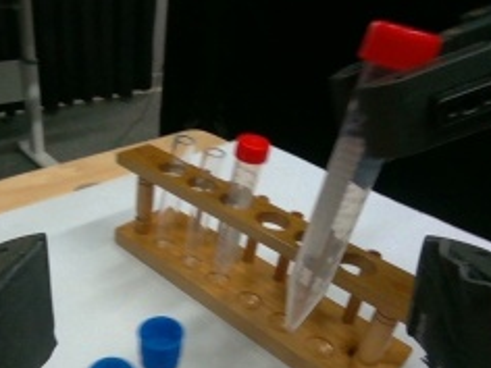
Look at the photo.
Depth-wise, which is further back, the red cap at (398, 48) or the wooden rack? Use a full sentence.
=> From the camera's viewpoint, the farther of the red cap at (398, 48) and the wooden rack is the wooden rack.
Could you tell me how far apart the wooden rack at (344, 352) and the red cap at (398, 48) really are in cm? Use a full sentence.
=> The 3D distance between the wooden rack at (344, 352) and the red cap at (398, 48) comes to 21.4 cm.
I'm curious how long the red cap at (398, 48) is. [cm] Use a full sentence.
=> The longest visible dimension of the red cap at (398, 48) is 2.2 cm.
